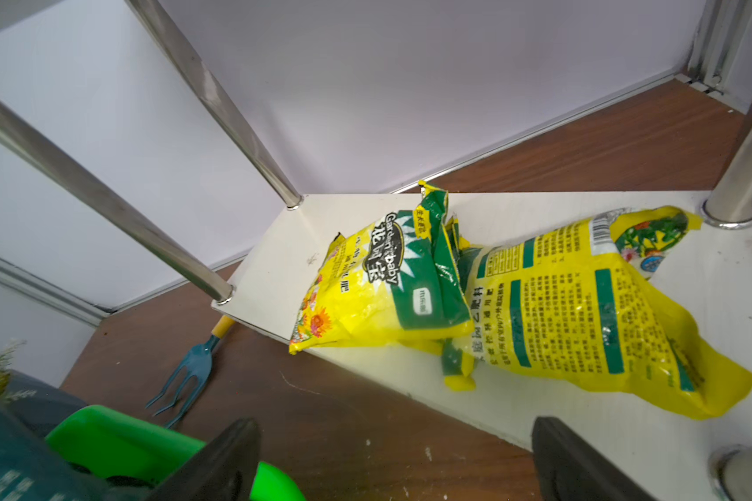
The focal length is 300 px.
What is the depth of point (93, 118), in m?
0.380
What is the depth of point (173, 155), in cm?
41.5
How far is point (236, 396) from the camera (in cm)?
36.9
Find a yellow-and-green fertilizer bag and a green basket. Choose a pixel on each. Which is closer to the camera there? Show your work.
Yellow-and-green fertilizer bag: at (574, 318), depth ≈ 13.9 cm
Green basket: at (103, 439), depth ≈ 28.1 cm
Depths: 13.9 < 28.1
Answer: yellow-and-green fertilizer bag
